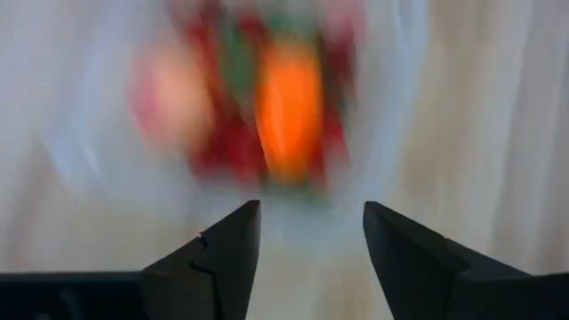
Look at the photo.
<question>Distance, pixel [379, 56] to pixel [44, 18]?
[A] 517 millimeters
[B] 254 millimeters
[C] 125 millimeters
[D] 61 millimeters</question>
<answer>B</answer>
<question>Distance, pixel [337, 277] to pixel [399, 276]?
[A] 332 millimeters
[B] 158 millimeters</question>
<answer>B</answer>
<question>Distance, pixel [42, 51] to pixel [388, 165]?
[A] 276 millimeters
[B] 138 millimeters</question>
<answer>A</answer>
